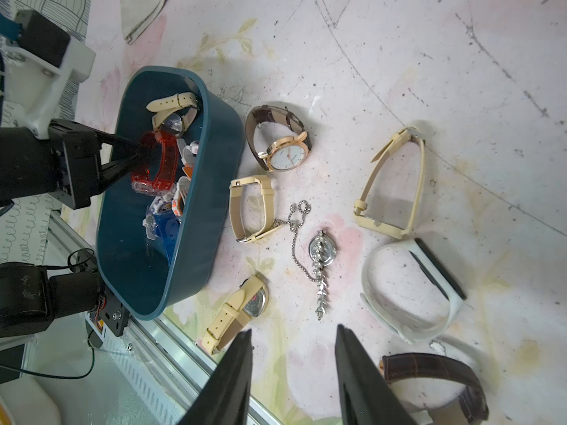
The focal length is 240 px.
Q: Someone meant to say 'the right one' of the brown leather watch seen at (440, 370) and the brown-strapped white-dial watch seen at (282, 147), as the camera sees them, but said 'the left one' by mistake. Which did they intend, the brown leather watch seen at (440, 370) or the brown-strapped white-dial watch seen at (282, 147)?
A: The brown leather watch
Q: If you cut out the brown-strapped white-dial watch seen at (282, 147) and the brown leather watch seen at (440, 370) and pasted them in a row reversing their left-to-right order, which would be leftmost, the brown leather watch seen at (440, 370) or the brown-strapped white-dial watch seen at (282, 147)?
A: The brown leather watch
